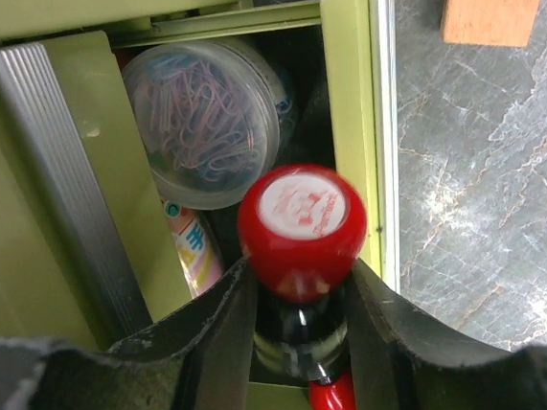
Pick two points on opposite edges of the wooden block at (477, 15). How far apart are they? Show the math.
Physical size ≈ 3.0 cm
Endpoints: (444, 15), (535, 15)
Size in pixels = 535 - 444 = 91 px
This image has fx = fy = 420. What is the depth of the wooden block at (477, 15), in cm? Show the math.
Distance from the camera = focal length · physical size / size in pixels = 420 · 3.0 / 91 = 13.8 cm
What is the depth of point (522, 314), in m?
0.236
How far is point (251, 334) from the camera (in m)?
0.122
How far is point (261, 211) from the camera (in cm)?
11.1
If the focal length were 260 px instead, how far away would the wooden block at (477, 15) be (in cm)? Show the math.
Distance from the camera = focal length · physical size / size in pixels = 260 · 3.0 / 91 = 8.6 cm
